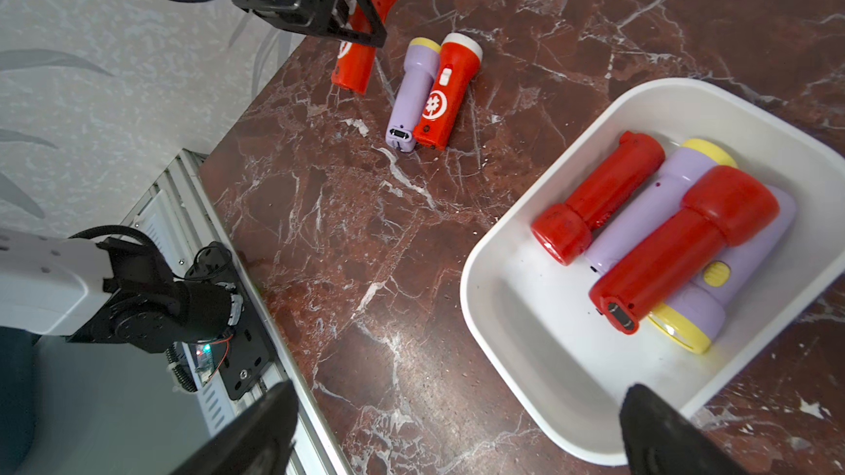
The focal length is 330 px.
(1) As seen by the hand camera, should the hand move up or down to line up on the lavender flashlight?
Solution: Up.
(2) How far should the end effector advance along its axis to be level with the lavender flashlight?
Solution: 335 mm.
(3) What's the sideways correction so the jaws line up with the lavender flashlight?
Solution: 50 mm left.
